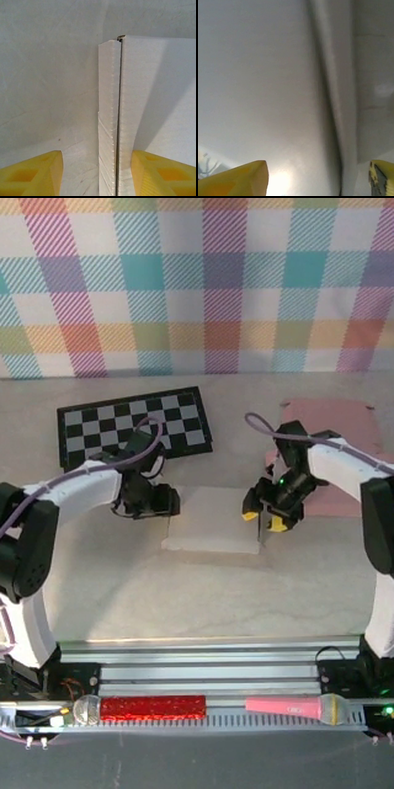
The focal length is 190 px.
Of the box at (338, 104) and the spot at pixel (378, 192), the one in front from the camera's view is the spot at pixel (378, 192).
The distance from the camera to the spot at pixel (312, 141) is 14.2cm.
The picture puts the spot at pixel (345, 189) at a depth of 16.0cm.
